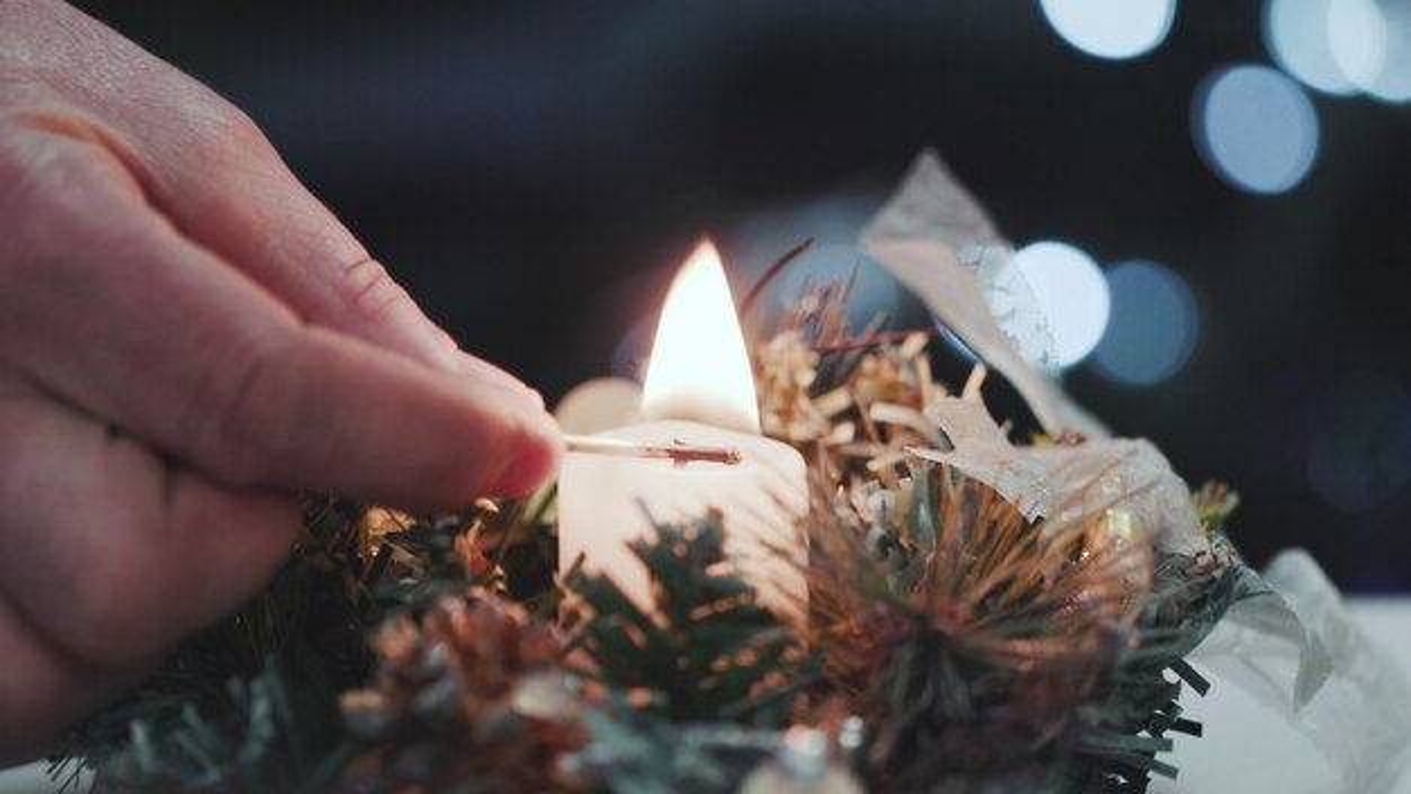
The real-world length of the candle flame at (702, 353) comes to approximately 2.8 cm.
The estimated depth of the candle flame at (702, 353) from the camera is 34.9 cm.
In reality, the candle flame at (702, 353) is 1.5 cm wide.
